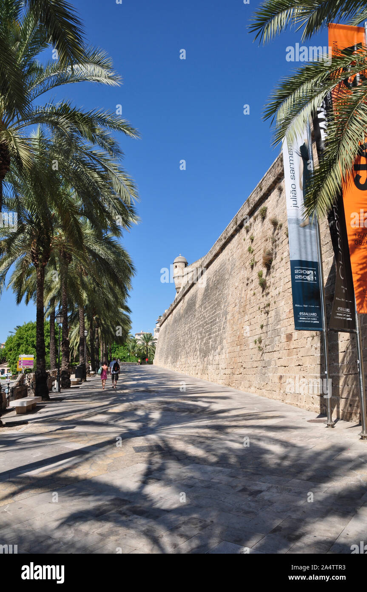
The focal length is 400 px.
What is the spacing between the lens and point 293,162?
8.52m

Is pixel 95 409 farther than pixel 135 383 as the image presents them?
No

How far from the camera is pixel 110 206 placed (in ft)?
34.2

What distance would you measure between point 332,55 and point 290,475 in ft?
18.2

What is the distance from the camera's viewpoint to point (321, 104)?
7.31 meters

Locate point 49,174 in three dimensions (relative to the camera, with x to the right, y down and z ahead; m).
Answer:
(-2.95, -2.68, 8.88)

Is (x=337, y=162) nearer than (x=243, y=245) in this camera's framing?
Yes

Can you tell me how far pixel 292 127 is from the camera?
5.61 m

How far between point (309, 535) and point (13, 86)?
6727mm

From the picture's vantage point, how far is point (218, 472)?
15.4 ft

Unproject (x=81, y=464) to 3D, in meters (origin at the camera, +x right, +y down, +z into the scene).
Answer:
(-1.30, 2.14, 5.12)

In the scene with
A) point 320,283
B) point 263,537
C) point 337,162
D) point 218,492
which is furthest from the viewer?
point 320,283

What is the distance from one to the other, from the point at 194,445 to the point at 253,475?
163 cm

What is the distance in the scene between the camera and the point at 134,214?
1138 cm

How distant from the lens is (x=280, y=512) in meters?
3.46

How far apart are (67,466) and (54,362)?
1698 cm

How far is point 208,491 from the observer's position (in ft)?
13.3

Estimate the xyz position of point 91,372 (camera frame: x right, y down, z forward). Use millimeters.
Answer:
(-7914, 6583, 34438)

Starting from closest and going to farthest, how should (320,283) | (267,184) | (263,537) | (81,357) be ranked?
(263,537) < (320,283) < (267,184) < (81,357)

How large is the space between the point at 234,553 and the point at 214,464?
7.65 feet

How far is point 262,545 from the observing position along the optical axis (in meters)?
2.86

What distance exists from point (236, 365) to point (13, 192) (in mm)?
9824

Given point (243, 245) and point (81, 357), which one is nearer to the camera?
point (243, 245)
